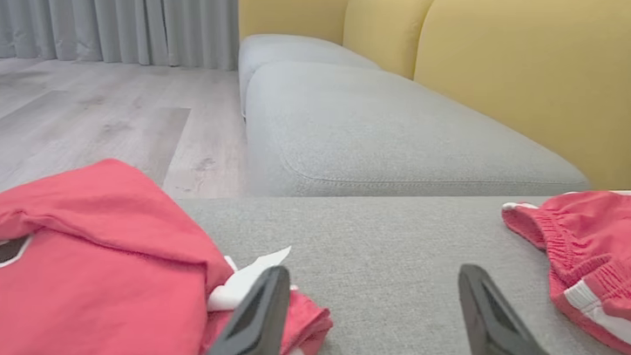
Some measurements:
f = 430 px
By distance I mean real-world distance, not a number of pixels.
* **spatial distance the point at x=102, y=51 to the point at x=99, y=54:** 34 mm
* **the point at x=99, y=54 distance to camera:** 3454 mm
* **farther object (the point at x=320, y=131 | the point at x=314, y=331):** the point at x=320, y=131
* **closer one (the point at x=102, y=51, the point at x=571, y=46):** the point at x=571, y=46
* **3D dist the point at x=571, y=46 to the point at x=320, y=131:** 547 mm
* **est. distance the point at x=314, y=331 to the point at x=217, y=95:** 2577 mm
